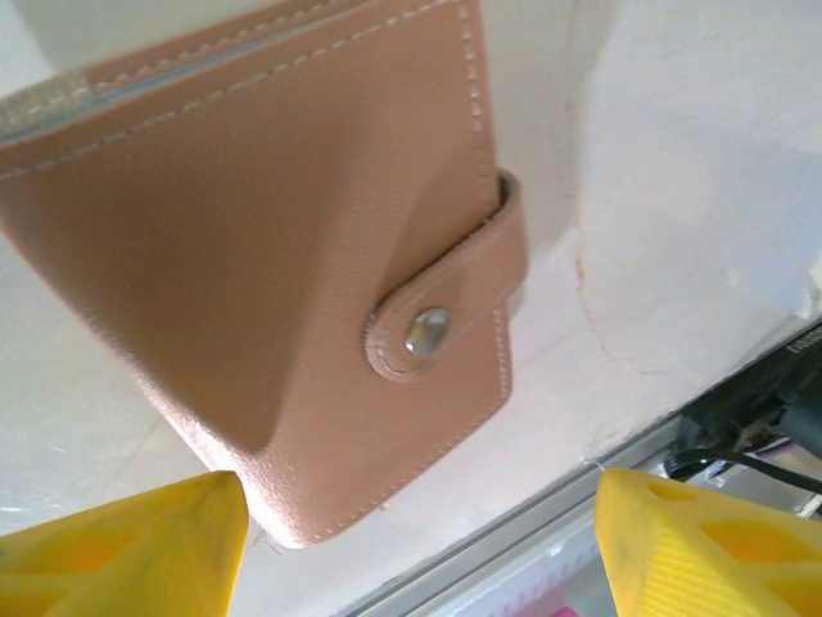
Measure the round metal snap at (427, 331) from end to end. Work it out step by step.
Actual size ≈ 1.1 cm
Endpoints: (416, 355), (440, 307)
Apparent size = √((440 - 416)² + (355 - 307)²) = 54 px
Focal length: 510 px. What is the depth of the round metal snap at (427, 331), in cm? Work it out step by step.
Distance from the camera = focal length · actual size / apparent size = 510 · 1.1 / 54 = 10.4 cm
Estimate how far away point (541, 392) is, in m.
0.180
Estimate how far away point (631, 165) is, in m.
0.137
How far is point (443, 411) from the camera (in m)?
0.118
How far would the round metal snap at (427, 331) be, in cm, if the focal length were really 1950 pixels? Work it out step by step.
Distance from the camera = focal length · actual size / apparent size = 1950 · 1.1 / 54 = 39.7 cm
